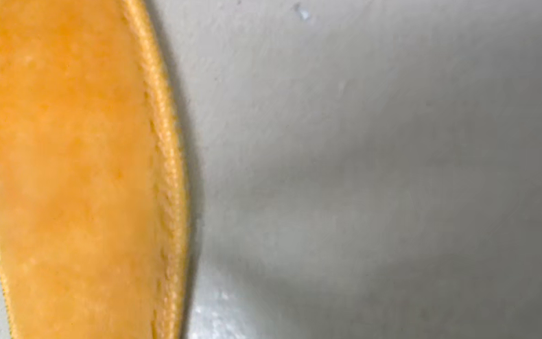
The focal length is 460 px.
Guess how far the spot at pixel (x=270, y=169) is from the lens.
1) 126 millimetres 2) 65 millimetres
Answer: 1)
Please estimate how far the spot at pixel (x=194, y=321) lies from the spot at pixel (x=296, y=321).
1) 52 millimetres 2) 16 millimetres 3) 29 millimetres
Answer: 3)
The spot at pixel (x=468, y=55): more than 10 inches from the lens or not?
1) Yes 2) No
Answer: 2)
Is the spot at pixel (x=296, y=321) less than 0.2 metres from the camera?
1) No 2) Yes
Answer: 2)
